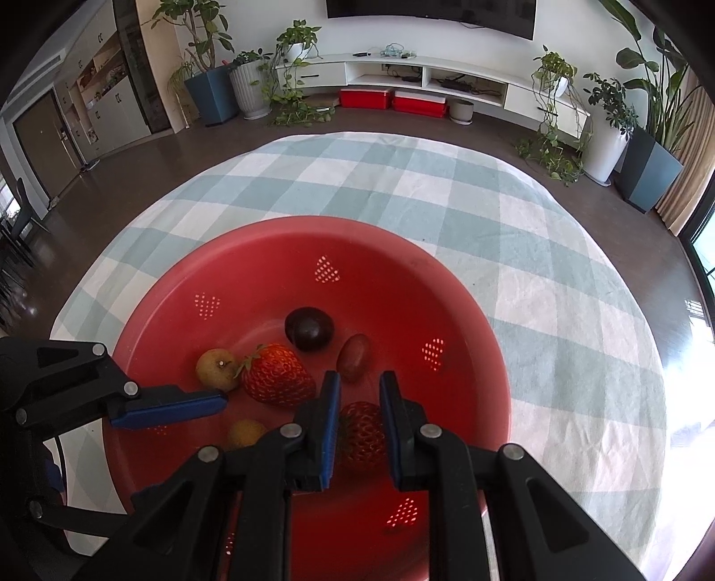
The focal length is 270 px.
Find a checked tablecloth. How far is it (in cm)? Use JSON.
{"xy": [447, 188], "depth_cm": 24.9}
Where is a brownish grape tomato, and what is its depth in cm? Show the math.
Pixel: (353, 358)
Edges: (340, 351), (368, 365)
Apparent span = sqrt((368 - 340)**2 + (365 - 351)**2) = 31 px
Physical span ~ 1.8 cm
Depth = focal length * physical span / apparent span = 270 * 1.8 / 31 = 15.7 cm
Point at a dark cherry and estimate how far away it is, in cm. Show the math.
Pixel: (309, 329)
Edges: (284, 329), (334, 329)
Apparent span = 334 - 284 = 50 px
Physical span ~ 2.9 cm
Depth = focal length * physical span / apparent span = 270 * 2.9 / 50 = 15.7 cm
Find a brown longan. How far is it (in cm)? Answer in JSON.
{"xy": [217, 369], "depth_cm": 13.6}
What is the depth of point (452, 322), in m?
0.117
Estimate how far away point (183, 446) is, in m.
0.119
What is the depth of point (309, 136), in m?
0.350
